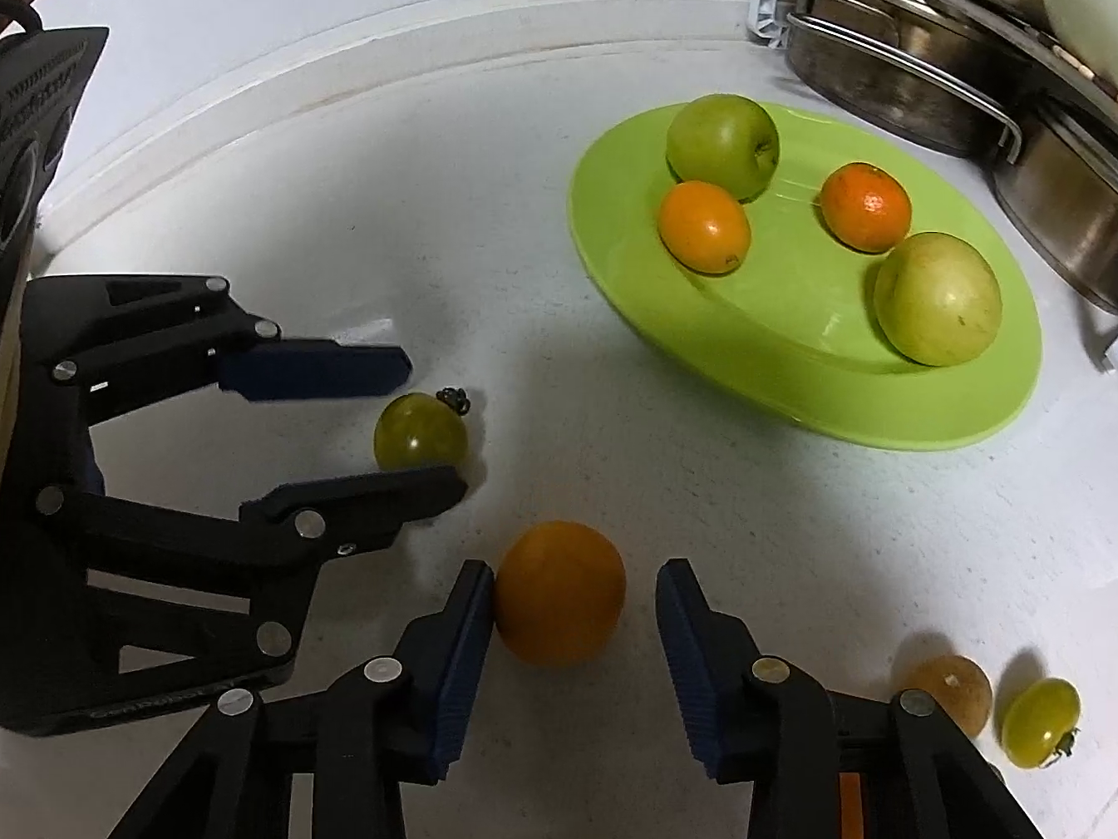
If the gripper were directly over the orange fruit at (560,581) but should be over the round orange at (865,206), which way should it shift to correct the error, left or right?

Right

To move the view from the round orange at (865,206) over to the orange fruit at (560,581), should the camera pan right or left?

Left

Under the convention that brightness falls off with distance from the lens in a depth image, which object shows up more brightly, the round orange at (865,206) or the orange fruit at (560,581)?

The orange fruit

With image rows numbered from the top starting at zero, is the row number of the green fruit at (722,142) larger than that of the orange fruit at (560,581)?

No

